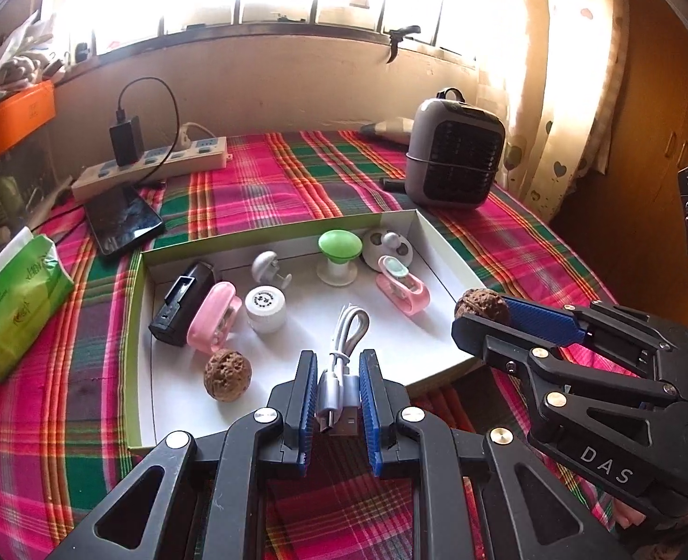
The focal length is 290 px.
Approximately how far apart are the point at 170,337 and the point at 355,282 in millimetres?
145

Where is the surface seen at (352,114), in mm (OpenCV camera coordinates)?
(20, -344, 533)

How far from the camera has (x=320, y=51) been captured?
41.9 cm

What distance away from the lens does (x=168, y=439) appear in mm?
61

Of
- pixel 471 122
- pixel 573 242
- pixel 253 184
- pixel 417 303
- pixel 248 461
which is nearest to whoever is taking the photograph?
pixel 248 461

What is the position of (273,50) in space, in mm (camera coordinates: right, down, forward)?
(-123, -414, 391)

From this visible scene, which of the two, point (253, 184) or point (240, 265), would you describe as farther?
point (253, 184)

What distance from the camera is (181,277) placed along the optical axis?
183 mm

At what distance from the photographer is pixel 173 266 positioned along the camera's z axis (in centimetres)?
19.9

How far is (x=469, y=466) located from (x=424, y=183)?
0.298 meters

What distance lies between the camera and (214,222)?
267 mm

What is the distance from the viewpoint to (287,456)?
0.067 metres

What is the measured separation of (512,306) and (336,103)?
1.742 feet

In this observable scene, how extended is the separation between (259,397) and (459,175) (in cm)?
30.3

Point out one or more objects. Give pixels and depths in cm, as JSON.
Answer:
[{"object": "shallow tray", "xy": [426, 228], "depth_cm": 24.9}]

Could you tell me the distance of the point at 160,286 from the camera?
20.2 centimetres

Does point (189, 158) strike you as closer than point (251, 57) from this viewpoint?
Yes

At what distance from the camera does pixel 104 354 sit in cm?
15.3
